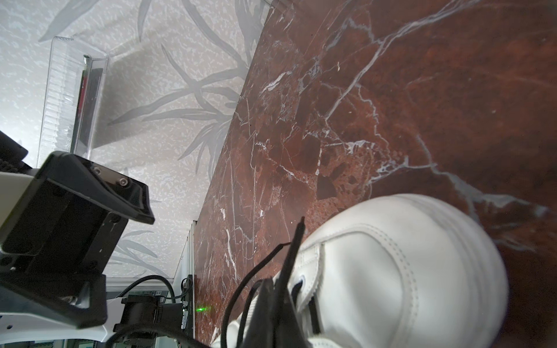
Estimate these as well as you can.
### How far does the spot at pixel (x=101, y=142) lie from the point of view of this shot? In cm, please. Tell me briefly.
The distance between the lens and the spot at pixel (x=101, y=142) is 56 centimeters.

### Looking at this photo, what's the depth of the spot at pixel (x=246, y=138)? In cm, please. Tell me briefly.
The spot at pixel (x=246, y=138) sits 43 centimeters from the camera.

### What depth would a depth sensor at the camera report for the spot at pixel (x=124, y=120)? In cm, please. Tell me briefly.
The camera is separated from the spot at pixel (x=124, y=120) by 56 centimeters.

